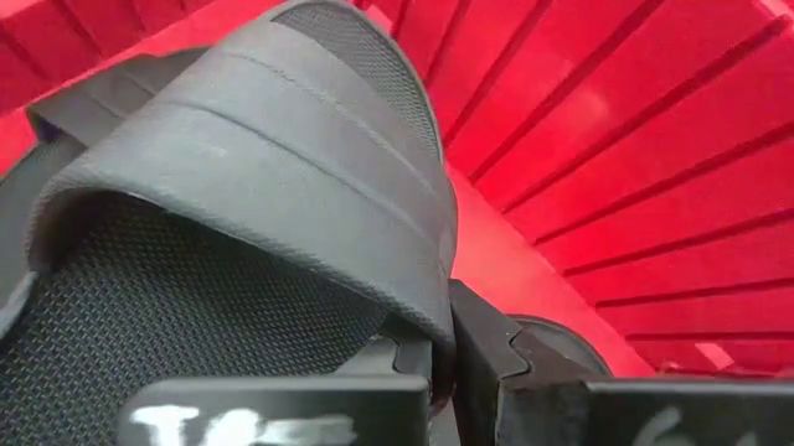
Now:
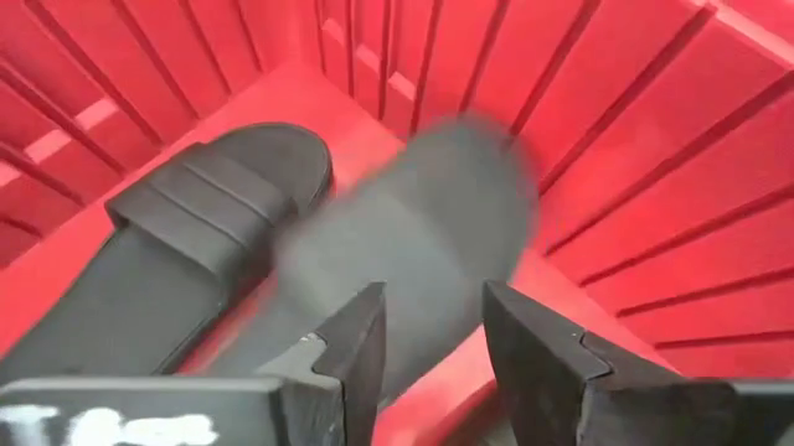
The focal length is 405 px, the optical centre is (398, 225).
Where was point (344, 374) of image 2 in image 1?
on the gripper
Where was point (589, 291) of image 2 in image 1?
[542, 253]
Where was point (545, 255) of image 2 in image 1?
[503, 215]
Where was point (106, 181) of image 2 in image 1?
[31, 90]
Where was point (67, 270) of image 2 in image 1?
out of view
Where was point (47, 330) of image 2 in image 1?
out of view
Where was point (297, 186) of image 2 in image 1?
hidden
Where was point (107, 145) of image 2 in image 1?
[34, 46]
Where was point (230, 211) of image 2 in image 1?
hidden
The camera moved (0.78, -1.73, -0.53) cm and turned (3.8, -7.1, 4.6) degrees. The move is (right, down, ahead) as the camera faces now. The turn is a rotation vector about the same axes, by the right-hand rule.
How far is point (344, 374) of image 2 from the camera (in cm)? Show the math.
Same point in image 1: it moves with the camera, so can't triangulate
Estimated depth ≈ 5.8 cm
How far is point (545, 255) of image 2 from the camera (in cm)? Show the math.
Same point in image 1: (503, 215)
Lens distortion: small
Without the rotation = (503, 215) rotated by (-3.8, 7.1, -4.6) degrees = (558, 231)
Disparity in y = 231 - 255 = -24 px
Pixels from centre = 231 - 225 = 6 px
Depth = (focal length * move down - pixels from centre * move ahead) / disparity = (405 * (-1.73) - 6 * (-0.53)) / (-24) = (-700.65 - (-3.18)) / (-24) = -697.47 / (-24) = 29.1 cm
